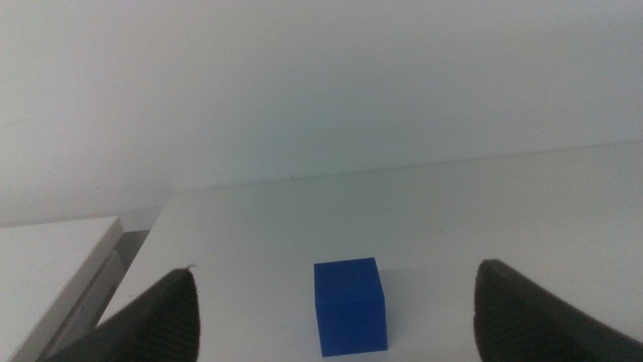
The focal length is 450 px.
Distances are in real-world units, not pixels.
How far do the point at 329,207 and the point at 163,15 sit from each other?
0.309 metres

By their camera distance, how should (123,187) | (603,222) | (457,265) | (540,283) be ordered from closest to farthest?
(540,283) < (457,265) < (603,222) < (123,187)

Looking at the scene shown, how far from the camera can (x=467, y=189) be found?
1.852 ft

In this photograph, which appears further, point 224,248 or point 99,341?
point 224,248

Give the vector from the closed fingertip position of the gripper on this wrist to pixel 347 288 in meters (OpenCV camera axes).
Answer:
(0.011, 0.048, 0.211)

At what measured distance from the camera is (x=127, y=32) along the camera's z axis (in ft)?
1.843

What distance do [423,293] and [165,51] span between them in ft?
1.395

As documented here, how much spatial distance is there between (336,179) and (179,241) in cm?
22.6

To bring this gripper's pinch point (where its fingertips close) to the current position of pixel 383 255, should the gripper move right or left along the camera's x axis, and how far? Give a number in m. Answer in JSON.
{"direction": "right", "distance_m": 0.053}

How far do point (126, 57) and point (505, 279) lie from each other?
1.915 feet

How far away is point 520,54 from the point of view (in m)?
0.587

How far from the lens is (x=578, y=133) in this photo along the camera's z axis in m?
0.636

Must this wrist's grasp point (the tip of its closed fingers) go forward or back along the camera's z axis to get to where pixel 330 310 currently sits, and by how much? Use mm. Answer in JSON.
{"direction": "forward", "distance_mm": 202}

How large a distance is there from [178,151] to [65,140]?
149mm

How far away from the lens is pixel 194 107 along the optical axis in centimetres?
60.4

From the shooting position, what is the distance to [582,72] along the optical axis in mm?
599

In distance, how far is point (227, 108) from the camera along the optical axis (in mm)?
606

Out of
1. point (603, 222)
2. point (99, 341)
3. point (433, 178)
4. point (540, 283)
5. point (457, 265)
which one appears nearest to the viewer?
point (99, 341)

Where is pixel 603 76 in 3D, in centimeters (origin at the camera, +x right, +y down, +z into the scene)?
(36.5, -14.0, 60.2)

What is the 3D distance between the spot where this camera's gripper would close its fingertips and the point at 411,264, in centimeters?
33.3

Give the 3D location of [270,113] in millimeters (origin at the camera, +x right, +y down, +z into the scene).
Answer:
(-75, -94, 611)

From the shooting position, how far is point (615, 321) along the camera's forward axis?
34.4 cm

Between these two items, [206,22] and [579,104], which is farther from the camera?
[579,104]

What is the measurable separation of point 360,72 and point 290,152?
0.144m

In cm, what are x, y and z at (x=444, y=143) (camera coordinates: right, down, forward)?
(16.5, -5.6, 63.7)

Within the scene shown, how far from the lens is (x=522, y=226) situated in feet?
1.561
